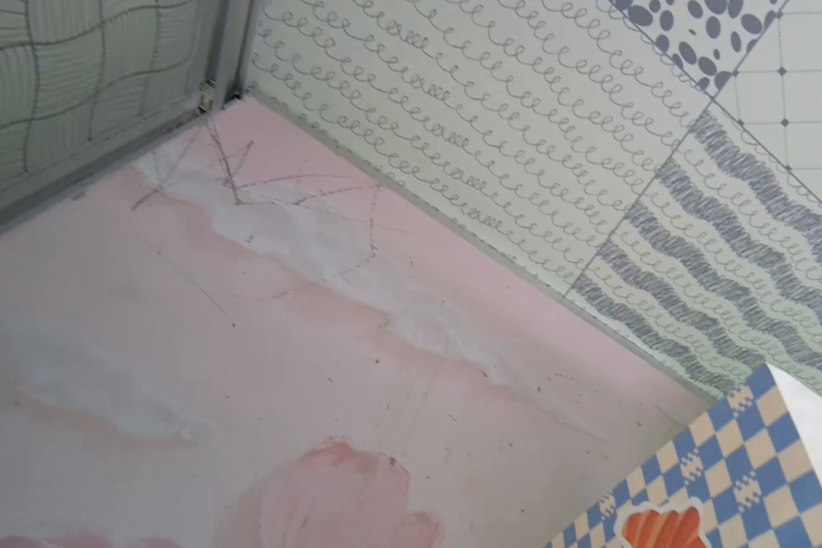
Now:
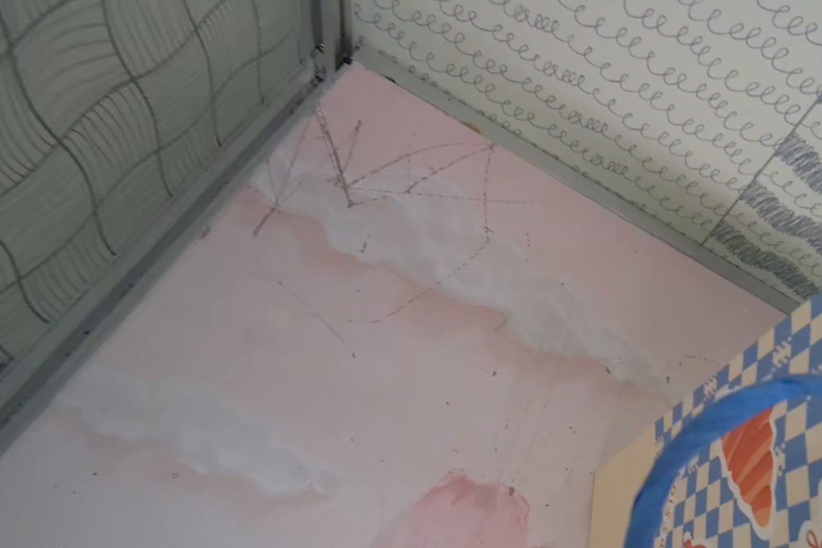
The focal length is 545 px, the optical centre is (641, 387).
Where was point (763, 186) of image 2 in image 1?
[615, 244]
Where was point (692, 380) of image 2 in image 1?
[561, 397]
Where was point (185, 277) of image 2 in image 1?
[51, 229]
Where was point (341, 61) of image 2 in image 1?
[231, 97]
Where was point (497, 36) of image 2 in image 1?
[392, 97]
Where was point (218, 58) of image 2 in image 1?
[113, 57]
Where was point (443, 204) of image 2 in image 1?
[331, 220]
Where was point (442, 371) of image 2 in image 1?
[325, 352]
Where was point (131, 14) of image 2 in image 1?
out of view
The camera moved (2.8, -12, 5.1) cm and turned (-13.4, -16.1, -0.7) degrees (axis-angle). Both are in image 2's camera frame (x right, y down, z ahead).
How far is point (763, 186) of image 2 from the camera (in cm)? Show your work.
In image 1: (615, 244)
Lens distortion: small, but non-square pixels can throw off triangulation
Depth ≈ 51.2 cm
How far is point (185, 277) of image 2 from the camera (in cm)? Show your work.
In image 1: (51, 229)
Lens distortion: small, but non-square pixels can throw off triangulation
Depth ≈ 35.2 cm
